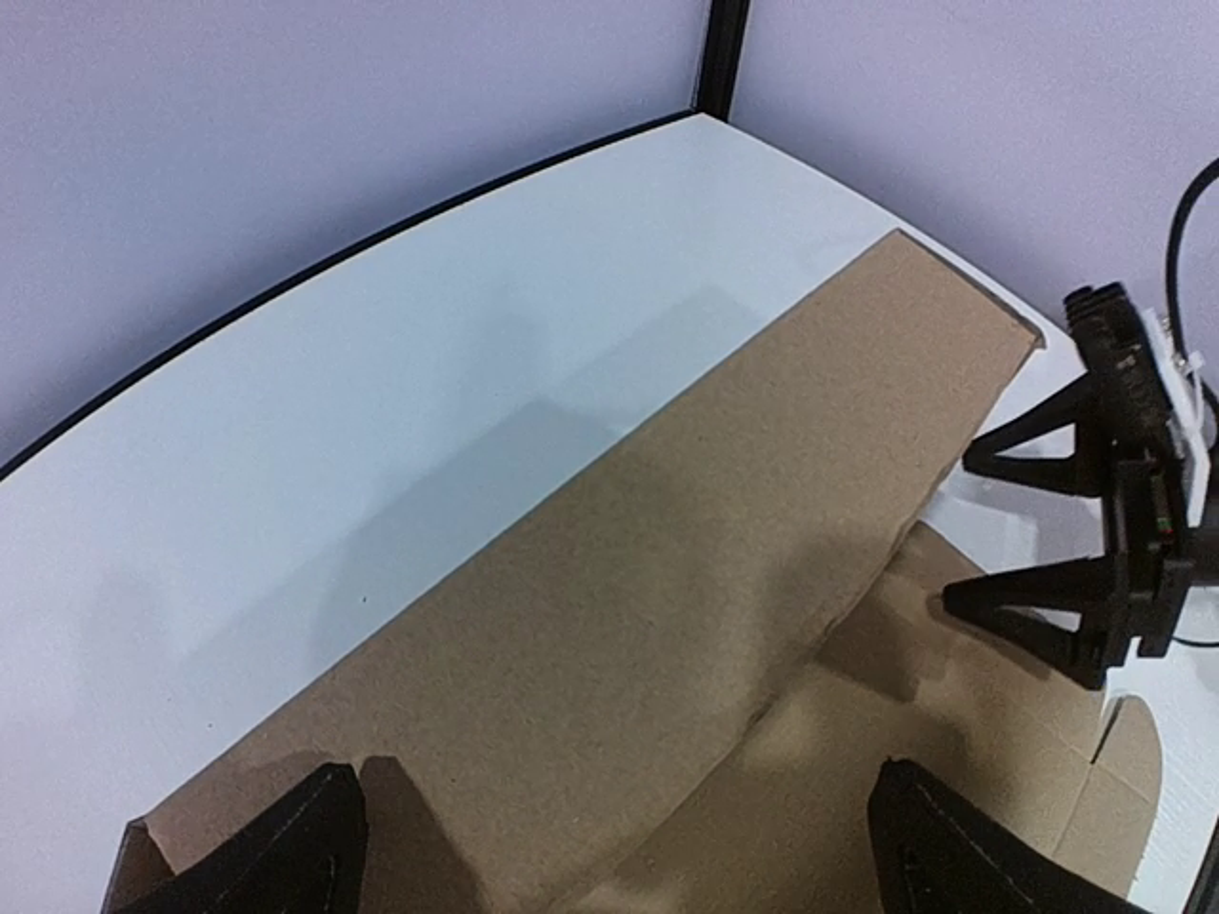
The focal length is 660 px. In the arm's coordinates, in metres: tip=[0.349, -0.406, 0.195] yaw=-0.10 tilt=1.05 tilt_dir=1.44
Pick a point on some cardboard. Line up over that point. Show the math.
Cardboard: at (627, 593)
Spot straight below the gripper: (607, 810)
Gap right in the image: about 0.004 m
Gap up in the image: about 0.042 m
Image right, in the arm's axes = (cos(yaw), sin(yaw)) = (cos(-0.10), sin(-0.10)) = (0.995, -0.100)
Image up, in the arm's axes = (-sin(yaw), cos(yaw)) = (0.100, 0.995)
Move = gap right * image right + gap up * image up = 0.004 * (0.995, -0.100) + 0.042 * (0.100, 0.995) = (0.008, 0.041) m
New position = tip + move = (0.349, -0.406) + (0.008, 0.041) = (0.357, -0.365) m
Distance to move = sqrt(0.008^2 + 0.041^2) = 0.042 m
Lined up to begin with (within 0.02 m)? 0.042 >= 0.02, so no
